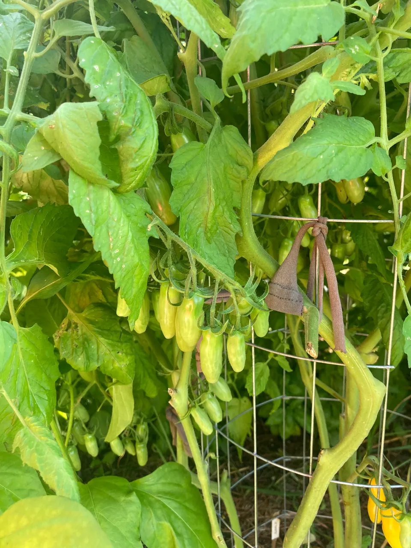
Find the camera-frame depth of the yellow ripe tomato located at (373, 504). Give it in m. The yellow ripe tomato located at (373, 504) sits about 0.735 m away.
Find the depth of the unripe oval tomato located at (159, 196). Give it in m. The unripe oval tomato located at (159, 196) sits about 0.591 m away.
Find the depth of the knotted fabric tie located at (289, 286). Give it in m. The knotted fabric tie located at (289, 286) sits about 0.596 m away.
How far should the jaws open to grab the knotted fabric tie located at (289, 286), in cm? It's about 6.2 cm across.
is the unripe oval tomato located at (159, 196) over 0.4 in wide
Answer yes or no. Yes.
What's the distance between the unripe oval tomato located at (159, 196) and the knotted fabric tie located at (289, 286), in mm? Roughly 145 mm in a straight line.
